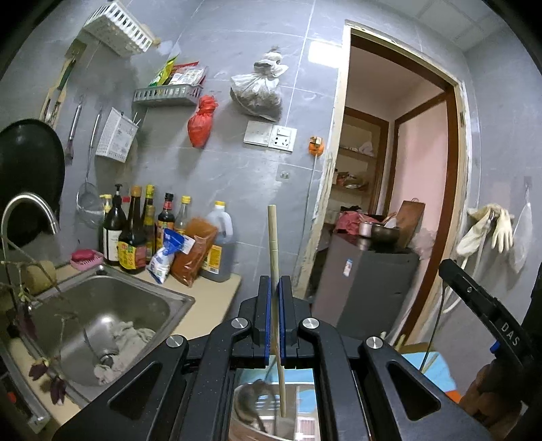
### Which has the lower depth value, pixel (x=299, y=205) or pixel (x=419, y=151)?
pixel (x=299, y=205)

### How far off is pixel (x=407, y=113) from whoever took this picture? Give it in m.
1.411

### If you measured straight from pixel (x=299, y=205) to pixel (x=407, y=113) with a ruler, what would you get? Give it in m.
1.686

